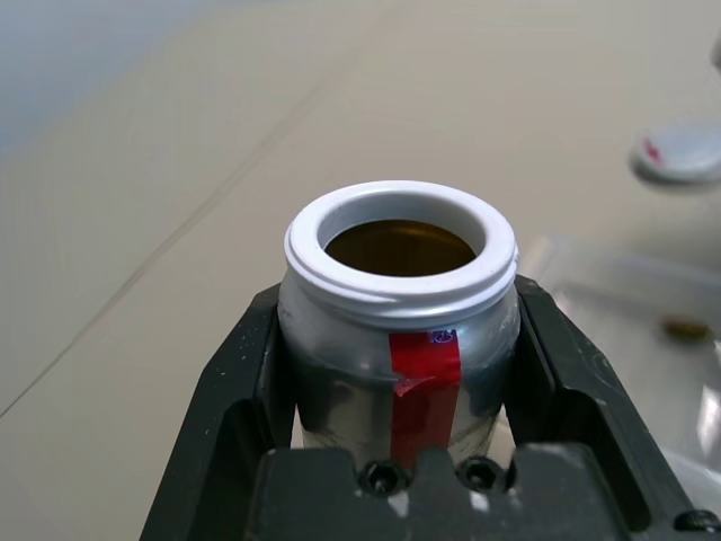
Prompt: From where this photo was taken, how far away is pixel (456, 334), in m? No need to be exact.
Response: 0.08 metres

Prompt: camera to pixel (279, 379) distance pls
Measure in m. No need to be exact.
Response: 0.09 metres

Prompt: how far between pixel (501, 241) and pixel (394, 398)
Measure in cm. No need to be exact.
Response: 4 centimetres

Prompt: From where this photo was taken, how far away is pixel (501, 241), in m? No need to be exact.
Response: 0.09 metres

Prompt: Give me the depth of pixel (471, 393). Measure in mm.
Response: 86 millimetres

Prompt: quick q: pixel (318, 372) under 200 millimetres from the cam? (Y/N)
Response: Y

